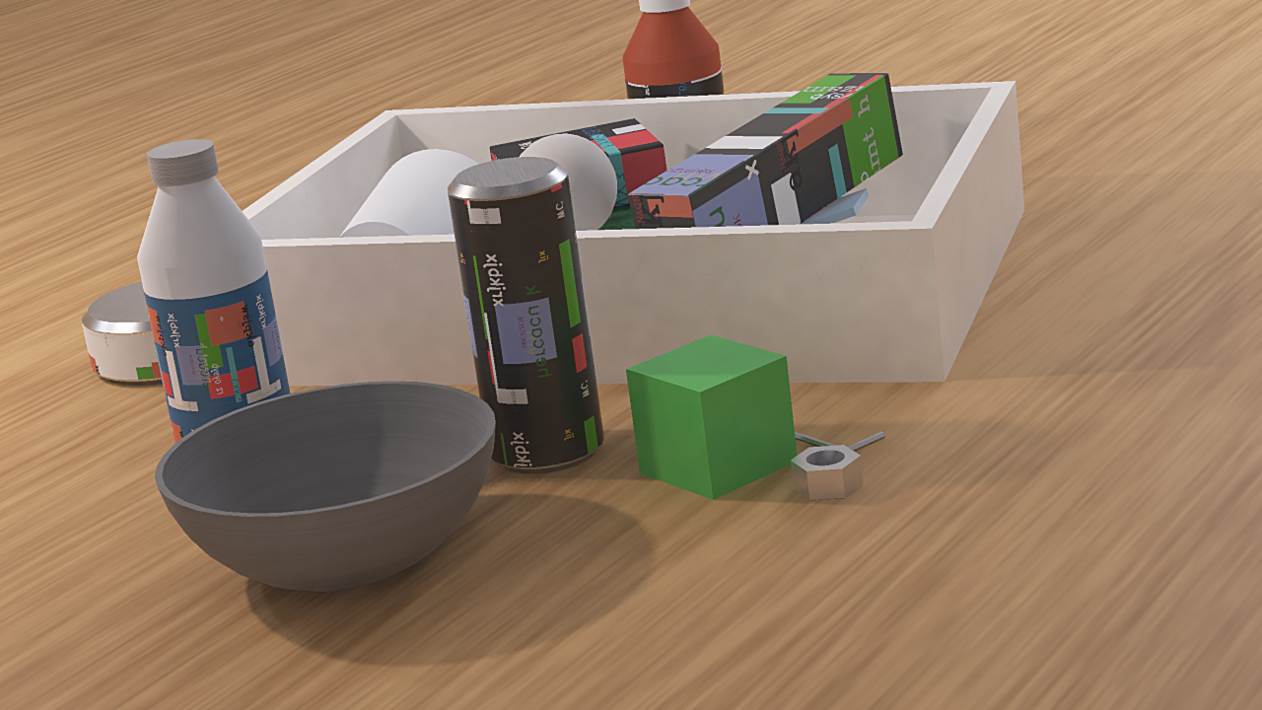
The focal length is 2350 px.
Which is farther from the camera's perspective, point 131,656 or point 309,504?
point 309,504

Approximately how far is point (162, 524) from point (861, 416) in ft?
1.04

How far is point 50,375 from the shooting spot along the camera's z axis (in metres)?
1.26

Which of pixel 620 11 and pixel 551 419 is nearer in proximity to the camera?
pixel 551 419

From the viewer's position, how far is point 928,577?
90.2cm

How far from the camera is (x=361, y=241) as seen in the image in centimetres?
116.0

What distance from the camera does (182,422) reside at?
107.7cm

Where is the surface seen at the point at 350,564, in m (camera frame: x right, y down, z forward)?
(-0.110, 0.083, 0.924)

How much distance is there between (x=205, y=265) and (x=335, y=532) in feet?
0.62

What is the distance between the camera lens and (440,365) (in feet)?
3.83

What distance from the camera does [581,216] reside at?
1.21m

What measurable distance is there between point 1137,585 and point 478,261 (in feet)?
1.04

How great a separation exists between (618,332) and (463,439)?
0.15 metres

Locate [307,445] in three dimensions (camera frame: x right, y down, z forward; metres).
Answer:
(-0.142, 0.040, 1.031)

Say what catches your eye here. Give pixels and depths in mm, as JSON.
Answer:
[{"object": "cube", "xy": [712, 415], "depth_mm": 987}, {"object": "bowl", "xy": [330, 469], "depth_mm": 1029}]

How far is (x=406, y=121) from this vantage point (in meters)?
1.40

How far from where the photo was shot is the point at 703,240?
1101 millimetres

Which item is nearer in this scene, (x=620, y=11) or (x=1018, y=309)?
(x=1018, y=309)
